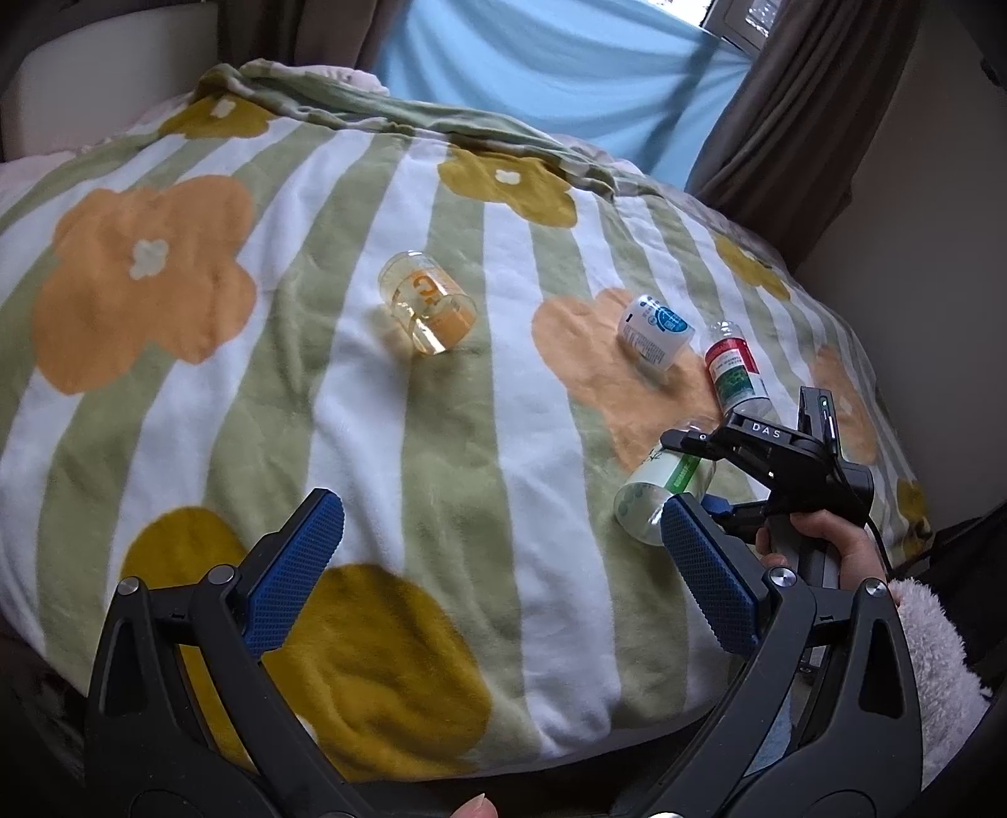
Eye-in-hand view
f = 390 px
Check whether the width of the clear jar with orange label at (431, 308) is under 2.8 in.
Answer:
Yes
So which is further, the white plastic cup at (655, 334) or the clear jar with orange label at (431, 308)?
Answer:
The more distant is the white plastic cup.
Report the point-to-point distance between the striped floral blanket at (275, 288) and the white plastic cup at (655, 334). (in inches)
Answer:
About 15.2 in apart.
